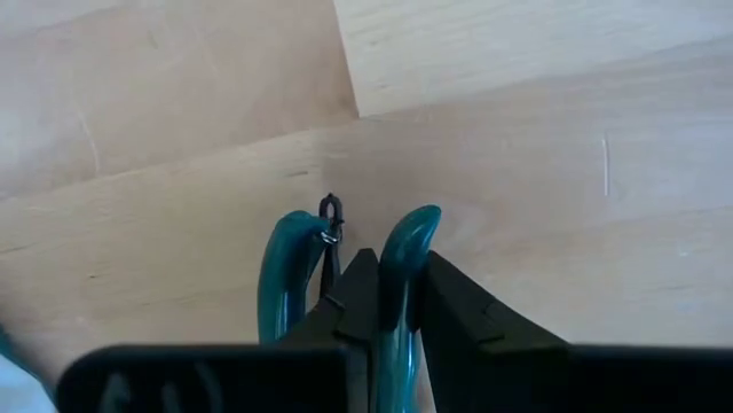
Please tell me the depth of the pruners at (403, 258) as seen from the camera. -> Looks like 91 mm.
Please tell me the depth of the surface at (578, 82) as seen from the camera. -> Looks like 102 mm.
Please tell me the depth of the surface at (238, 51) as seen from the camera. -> Looks like 109 mm.
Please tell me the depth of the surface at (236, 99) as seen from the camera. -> Looks like 112 mm.
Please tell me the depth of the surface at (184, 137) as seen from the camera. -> Looks like 117 mm.
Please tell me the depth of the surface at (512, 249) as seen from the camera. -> Looks like 116 mm.
